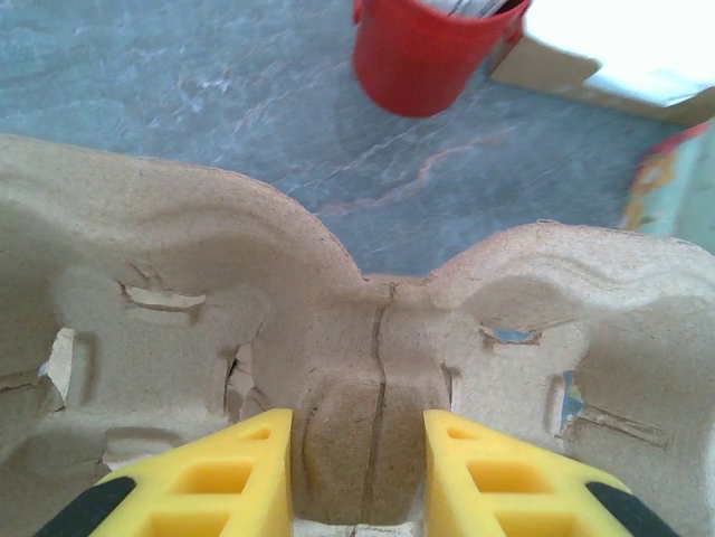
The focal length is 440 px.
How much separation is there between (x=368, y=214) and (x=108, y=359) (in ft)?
0.763

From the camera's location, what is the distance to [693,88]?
1.047 ft

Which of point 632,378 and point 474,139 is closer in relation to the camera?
point 632,378

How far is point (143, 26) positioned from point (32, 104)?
0.097m

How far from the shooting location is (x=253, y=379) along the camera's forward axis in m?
0.123

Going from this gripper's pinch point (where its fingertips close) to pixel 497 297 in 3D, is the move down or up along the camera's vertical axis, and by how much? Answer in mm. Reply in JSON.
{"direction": "up", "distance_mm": 28}

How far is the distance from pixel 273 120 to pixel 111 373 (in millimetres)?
250

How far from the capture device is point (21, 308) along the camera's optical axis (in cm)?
10.4

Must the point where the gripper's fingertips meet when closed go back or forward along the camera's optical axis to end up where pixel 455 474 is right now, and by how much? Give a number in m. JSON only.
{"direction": "back", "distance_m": 0.029}

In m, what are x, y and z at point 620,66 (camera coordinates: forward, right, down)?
(0.315, 0.195, -0.147)

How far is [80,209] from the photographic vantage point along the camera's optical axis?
0.266 feet

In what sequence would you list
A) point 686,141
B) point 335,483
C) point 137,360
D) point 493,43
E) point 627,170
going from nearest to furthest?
point 335,483 → point 137,360 → point 493,43 → point 686,141 → point 627,170

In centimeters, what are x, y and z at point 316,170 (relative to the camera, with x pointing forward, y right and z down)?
(32.6, -2.6, -7.3)

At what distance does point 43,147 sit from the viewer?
0.078 m

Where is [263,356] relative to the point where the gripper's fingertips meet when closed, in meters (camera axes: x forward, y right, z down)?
(0.025, -0.025, -0.011)

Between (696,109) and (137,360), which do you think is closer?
(137,360)

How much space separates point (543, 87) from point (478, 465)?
35.1cm

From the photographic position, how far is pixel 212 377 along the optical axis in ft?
0.404

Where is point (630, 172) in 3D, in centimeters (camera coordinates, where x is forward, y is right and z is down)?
(35.6, 22.8, -7.9)

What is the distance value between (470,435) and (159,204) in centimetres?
7.1

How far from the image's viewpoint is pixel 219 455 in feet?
0.233

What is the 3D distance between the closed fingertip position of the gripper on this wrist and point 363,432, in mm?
4

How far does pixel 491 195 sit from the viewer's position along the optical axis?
339 millimetres

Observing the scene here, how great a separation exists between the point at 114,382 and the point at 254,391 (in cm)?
3.8

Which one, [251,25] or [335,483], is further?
[251,25]

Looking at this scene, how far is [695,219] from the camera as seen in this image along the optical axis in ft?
0.894

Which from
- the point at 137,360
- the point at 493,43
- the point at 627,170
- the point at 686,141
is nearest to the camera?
the point at 137,360
